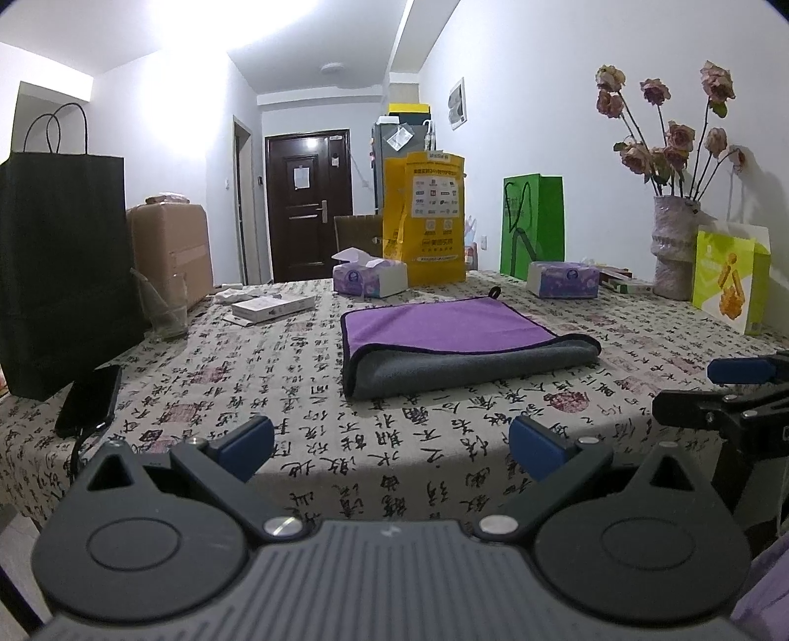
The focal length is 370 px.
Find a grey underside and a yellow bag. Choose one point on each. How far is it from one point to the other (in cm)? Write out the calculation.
Grey underside: pixel (384, 373), depth ≈ 34.6 cm
Yellow bag: pixel (423, 183), depth ≈ 75.6 cm
Gap in the image plane ≈ 36.4 cm
Depth gap = 75.6 - 34.6 = 41.0 cm
Total distance = √(gap in the image plane² + depth gap²) = √(36.4² + 41.0²) = 54.8 cm
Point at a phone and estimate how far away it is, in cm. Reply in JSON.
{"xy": [89, 406], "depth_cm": 29.4}
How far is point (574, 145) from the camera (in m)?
1.16
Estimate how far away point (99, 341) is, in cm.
41.9
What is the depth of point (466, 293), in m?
0.76
